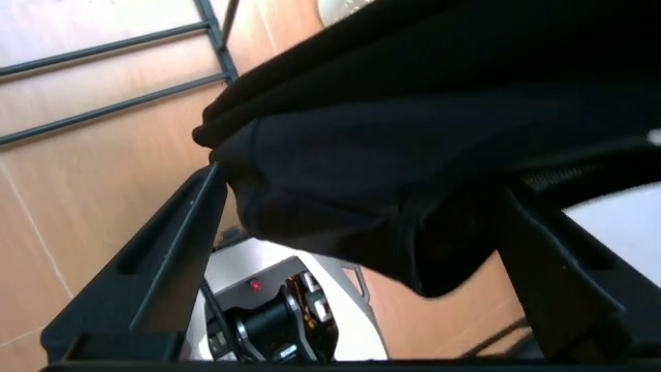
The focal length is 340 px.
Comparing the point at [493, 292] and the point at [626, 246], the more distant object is the point at [493, 292].
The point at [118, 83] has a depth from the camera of 97 centimeters.
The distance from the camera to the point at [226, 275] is 84 centimeters.
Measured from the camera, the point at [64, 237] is 92 centimeters away.
